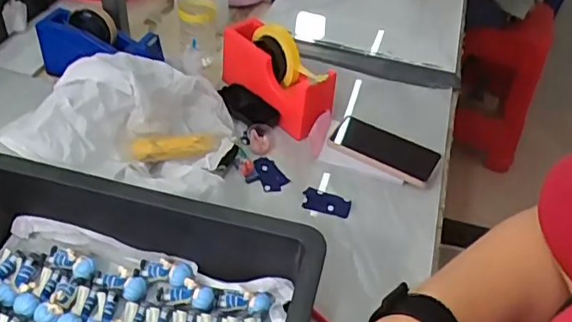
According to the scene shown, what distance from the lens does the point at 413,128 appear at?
0.835 metres

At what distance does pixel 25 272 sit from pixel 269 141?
33.3 cm

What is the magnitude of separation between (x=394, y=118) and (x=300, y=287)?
1.293 ft

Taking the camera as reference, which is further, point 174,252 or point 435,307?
point 174,252

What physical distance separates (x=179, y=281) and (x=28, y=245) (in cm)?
19.8

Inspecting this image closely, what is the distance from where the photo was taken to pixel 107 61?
68.5 centimetres

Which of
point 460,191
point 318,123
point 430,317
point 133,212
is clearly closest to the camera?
point 430,317

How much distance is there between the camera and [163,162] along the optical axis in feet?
2.286

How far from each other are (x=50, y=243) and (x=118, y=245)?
89 mm

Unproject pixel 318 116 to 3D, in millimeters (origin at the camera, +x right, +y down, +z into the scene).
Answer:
(45, -60, 718)

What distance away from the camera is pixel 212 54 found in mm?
841

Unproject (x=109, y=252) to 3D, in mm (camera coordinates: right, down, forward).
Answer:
(-203, 106, 611)

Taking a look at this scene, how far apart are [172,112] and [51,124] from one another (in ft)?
0.537

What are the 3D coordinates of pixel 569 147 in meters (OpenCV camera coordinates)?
(0.659, -0.030, 1.232)

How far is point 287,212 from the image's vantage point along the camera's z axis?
2.178ft

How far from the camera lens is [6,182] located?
1.884 feet

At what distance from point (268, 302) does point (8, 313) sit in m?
0.273

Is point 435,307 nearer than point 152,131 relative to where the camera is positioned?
Yes

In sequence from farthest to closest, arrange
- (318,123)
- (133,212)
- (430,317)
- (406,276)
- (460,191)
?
(460,191)
(318,123)
(406,276)
(133,212)
(430,317)

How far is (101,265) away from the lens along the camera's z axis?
24.77 inches

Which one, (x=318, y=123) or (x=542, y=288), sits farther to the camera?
(x=318, y=123)

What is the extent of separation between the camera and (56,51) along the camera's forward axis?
0.809 metres

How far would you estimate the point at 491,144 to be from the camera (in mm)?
1240
